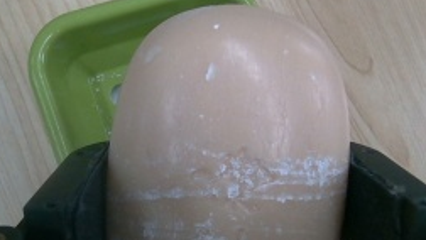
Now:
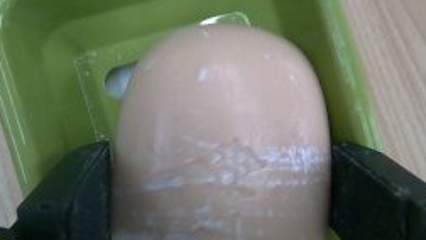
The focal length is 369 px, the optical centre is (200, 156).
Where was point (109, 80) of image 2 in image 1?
[113, 94]
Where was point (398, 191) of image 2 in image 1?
on the gripper
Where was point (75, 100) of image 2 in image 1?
[87, 110]
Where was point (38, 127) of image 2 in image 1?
[66, 129]
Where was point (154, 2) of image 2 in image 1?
[142, 38]
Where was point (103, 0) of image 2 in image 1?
[106, 39]
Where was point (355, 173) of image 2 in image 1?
on the gripper
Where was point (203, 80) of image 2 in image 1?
moved
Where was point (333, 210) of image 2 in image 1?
on the gripper
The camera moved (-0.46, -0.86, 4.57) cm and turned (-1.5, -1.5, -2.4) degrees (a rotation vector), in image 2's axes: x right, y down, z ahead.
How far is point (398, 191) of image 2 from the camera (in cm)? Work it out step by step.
Same point in image 1: it moves with the camera, so can't triangulate
Depth by eye ≈ 6.9 cm
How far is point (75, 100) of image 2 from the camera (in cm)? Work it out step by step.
Same point in image 1: (87, 110)
Lens distortion: small
Corrected for the turn = (87, 110) rotated by (1.5, 1.5, 2.4) degrees = (99, 96)
Parallax in x = 99 − 75 = 24 px
Pixels from centre = 99 − 200 = -101 px
Depth = (focal length × move right − pixels from centre × move ahead) ÷ parallax = (369 × (-0.46) − (-101) × 4.57) ÷ 24 = (-169.74 − (-461.57)) ÷ 24 = 291.83 ÷ 24 = 12.2 cm
